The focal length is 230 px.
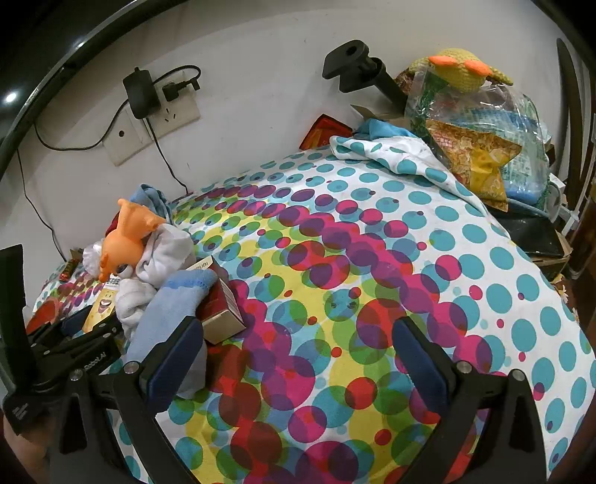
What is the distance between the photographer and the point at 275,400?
4.51 inches

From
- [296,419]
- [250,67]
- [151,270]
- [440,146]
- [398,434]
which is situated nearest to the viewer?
[398,434]

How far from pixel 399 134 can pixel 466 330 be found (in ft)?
0.89

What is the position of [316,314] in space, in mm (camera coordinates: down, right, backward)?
(41, 13, -150)

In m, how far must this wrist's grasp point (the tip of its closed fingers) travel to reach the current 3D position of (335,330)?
0.03

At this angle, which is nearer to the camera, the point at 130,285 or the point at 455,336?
the point at 455,336

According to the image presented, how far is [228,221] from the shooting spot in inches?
10.30

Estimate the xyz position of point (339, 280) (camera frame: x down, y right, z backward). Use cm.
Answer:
(2.0, 3.1, -16.5)

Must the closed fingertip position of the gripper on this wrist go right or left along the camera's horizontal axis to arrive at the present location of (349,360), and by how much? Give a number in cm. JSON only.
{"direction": "right", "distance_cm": 3.0}

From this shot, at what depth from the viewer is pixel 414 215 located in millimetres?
191

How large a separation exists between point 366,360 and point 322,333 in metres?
0.03

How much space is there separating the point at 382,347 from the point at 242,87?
0.36 m

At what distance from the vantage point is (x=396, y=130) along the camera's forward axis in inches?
10.76

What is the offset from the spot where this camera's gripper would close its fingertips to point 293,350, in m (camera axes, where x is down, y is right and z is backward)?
(0.025, -0.003, -0.006)

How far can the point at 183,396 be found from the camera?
0.387ft

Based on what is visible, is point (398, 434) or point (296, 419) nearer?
point (398, 434)

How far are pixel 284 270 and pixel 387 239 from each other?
8.9cm

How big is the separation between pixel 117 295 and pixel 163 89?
0.916 ft

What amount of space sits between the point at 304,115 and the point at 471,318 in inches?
13.87

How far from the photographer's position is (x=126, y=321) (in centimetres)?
14.1

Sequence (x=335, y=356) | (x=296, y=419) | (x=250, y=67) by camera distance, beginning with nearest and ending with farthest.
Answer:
(x=296, y=419)
(x=335, y=356)
(x=250, y=67)

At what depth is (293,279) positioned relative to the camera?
0.18 meters

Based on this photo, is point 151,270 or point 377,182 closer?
point 151,270

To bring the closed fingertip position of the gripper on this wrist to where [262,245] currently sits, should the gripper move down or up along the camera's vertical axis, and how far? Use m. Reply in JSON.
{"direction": "up", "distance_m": 0.044}

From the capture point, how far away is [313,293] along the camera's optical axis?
0.533ft

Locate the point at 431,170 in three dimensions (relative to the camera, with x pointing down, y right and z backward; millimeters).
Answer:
(-87, 142, -202)

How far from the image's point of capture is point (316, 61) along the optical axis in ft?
0.86
